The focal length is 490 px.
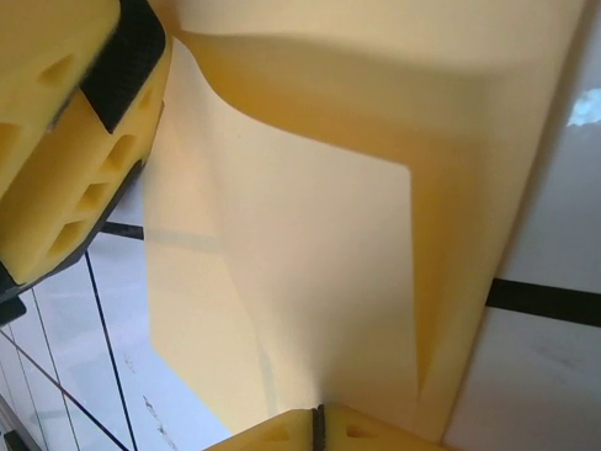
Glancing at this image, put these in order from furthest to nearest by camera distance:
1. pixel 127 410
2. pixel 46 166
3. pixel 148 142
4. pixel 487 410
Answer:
pixel 127 410 > pixel 148 142 > pixel 46 166 > pixel 487 410

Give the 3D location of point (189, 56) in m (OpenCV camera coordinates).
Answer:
(-0.022, -0.033, 0.098)

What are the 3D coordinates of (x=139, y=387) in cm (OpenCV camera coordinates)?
(-5.7, 5.7, 16.9)

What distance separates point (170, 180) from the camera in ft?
0.381

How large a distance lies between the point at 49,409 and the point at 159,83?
286 millimetres

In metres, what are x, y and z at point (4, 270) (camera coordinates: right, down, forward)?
(-0.060, 0.009, 0.099)

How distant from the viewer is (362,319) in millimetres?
79

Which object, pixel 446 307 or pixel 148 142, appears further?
pixel 148 142

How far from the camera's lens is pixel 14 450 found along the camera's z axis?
445 millimetres

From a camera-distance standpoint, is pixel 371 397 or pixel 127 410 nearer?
pixel 371 397

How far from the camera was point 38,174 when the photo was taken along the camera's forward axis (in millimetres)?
92

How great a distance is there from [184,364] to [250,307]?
0.045m

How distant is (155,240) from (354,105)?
7.8 centimetres

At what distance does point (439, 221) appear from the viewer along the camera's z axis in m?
0.065

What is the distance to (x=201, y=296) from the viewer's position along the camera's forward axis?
0.119 metres

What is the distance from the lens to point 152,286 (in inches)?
5.47

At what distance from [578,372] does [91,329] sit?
183 millimetres

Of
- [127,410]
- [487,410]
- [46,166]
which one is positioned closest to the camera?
[487,410]

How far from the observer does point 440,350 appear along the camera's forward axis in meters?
0.069

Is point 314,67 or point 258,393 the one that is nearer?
point 314,67

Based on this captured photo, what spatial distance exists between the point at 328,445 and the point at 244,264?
41 millimetres

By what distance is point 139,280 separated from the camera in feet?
0.475
